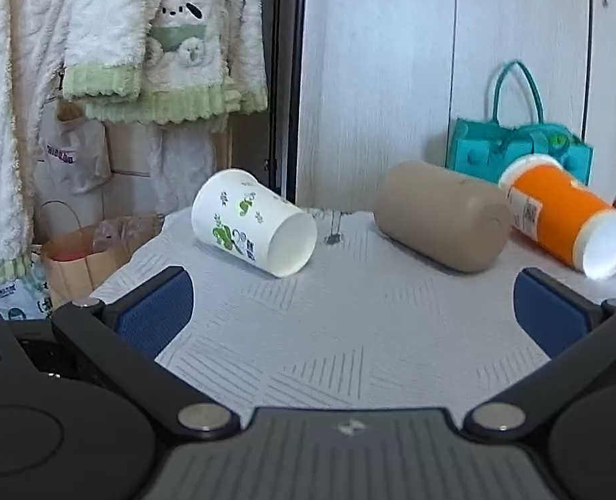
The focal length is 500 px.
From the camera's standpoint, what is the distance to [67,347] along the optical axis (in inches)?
3.41

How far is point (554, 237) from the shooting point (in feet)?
1.299

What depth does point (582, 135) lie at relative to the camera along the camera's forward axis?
1.061 m

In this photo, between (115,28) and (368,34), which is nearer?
(115,28)

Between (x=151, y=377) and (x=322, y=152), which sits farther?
(x=322, y=152)

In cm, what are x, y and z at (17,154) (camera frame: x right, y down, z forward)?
(-52.7, -14.8, 78.4)

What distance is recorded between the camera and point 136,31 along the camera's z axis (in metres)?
0.626

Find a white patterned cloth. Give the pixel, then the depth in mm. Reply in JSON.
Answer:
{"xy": [342, 331], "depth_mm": 305}

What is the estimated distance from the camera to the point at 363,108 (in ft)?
3.500

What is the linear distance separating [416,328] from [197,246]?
200mm

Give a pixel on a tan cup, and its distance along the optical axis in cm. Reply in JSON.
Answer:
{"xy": [443, 224], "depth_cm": 37.6}

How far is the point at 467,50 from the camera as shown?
1.010 m

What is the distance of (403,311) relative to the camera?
13.12 inches

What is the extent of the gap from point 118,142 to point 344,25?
66.9cm

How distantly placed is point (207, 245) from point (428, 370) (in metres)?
0.226

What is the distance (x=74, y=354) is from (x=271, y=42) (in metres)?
1.251

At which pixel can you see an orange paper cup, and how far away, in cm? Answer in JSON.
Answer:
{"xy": [567, 224], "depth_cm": 38.1}

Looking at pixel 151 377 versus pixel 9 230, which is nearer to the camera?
pixel 151 377

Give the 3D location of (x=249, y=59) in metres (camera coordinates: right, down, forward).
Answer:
(-0.125, -0.389, 0.980)

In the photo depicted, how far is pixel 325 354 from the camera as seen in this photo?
0.279m
